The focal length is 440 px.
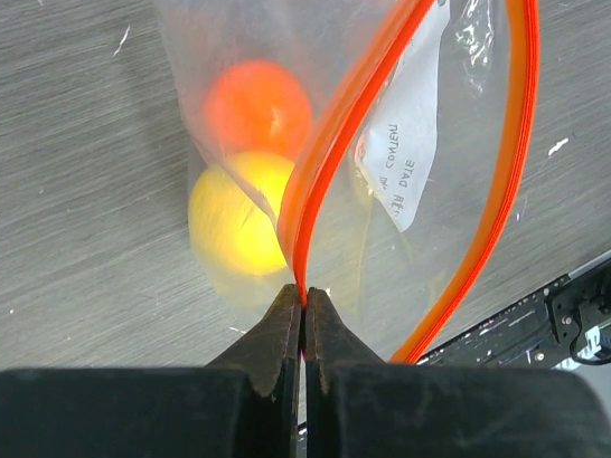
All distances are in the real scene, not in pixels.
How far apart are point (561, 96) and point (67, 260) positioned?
1.696ft

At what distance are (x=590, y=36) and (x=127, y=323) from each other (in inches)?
22.01

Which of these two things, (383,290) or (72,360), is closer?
(72,360)

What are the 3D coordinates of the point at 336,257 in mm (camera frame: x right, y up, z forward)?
(29, -27, 420)

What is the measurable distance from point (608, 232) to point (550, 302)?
0.121m

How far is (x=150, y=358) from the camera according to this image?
374mm

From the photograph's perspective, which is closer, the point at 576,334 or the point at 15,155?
the point at 15,155

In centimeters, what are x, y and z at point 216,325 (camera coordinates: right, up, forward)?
(-7.9, -8.6, 38.9)

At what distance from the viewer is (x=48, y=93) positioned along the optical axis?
321mm

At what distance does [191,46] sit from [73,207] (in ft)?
0.511

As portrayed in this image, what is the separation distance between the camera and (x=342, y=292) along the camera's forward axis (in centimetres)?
43.0

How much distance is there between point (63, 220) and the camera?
13.23 inches

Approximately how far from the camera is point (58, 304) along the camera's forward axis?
1.126ft

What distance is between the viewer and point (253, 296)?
1.289 ft

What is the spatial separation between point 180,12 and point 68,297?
0.240m

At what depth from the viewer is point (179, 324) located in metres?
0.378

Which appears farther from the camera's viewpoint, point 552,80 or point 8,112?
point 552,80

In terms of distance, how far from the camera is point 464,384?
3.3 centimetres

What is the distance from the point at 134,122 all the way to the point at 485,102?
33.9cm

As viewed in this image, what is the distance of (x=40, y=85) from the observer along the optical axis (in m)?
0.319

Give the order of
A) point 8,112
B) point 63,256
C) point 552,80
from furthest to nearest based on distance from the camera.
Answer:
point 552,80 > point 63,256 > point 8,112

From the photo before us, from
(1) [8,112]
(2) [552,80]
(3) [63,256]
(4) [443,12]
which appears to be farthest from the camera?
(2) [552,80]

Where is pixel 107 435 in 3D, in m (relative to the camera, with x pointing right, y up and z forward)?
(-0.014, -0.015, 0.031)
